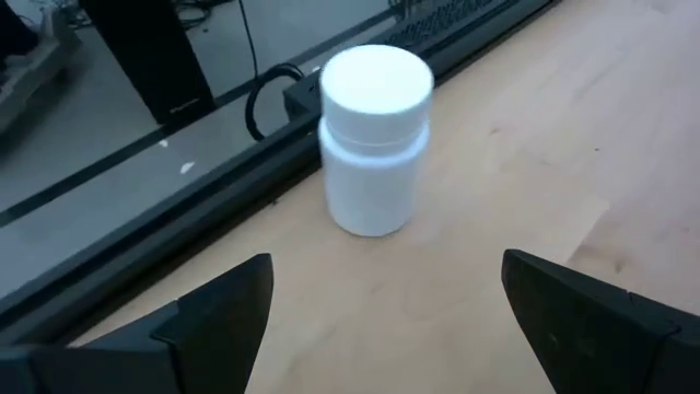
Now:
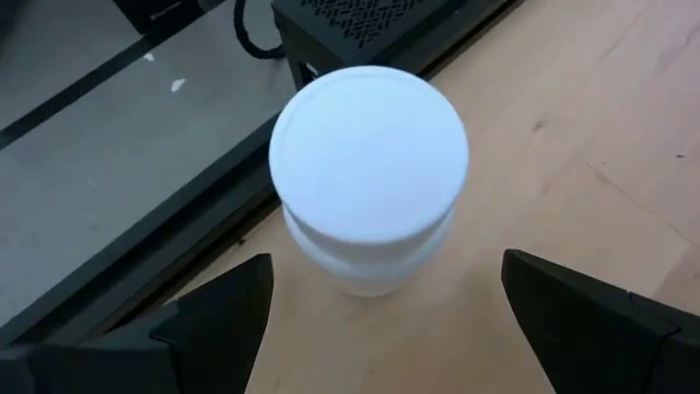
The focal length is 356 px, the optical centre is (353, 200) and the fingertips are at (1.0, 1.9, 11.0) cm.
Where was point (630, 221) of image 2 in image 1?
[565, 189]
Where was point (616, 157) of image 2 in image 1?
[551, 149]
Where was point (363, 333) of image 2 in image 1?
[362, 261]
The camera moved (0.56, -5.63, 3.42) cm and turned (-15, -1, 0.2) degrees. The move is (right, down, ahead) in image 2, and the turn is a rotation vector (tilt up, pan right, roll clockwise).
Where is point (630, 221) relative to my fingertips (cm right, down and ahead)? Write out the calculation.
Match in image 1: (565, 189)
Lens distortion: small
With the camera's turn undone = (565, 189) rotated by (15, 1, -0.2) degrees = (583, 91)
Disparity in y = 91 - 221 = -130 px
Pixels from centre = 91 - 200 = -109 px
Depth = (focal length · move down - pixels from centre · move ahead) / disparity = (356 · (-5.63) - (-109) · 3.42) / (-130) = (-2004.28 - (-372.78)) / (-130) = -1631.5 / (-130) = 12.6 cm
Right of the camera ≈ 10.0 cm
Down from the camera ≈ 0.7 cm
Offset = (right, down, depth) - fingertips = (10.0, 0.7, 12.6) - (1.0, 1.9, 11.0) = (9.0, -1.2, 1.6) cm
Between the fingers? no
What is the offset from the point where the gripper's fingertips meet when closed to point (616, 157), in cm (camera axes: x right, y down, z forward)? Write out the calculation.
Match in image 1: (551, 149)
Lens distortion: small
With the camera's turn undone = (551, 149) rotated by (15, 1, -0.2) degrees = (575, 46)
Disparity in y = 46 - 157 = -111 px
Pixels from centre = 46 - 200 = -154 px
Depth = (focal length · move down - pixels from centre · move ahead) / disparity = (356 · (-5.63) - (-154) · 3.42) / (-111) = (-2004.28 - (-526.68)) / (-111) = -1477.6 / (-111) = 13.3 cm
Right of the camera = (x - centre x) · depth / focal length = (616 - 353) · 13.3 / 356 = 9.8 cm
Down from the camera = (y - centre y) · depth / focal length = (157 - 200) · 13.3 / 356 = -1.6 cm
Offset = (right, down, depth) - fingertips = (9.8, -1.6, 13.3) - (1.0, 1.9, 11.0) = (8.8, -3.5, 2.3) cm
Between the fingers? no
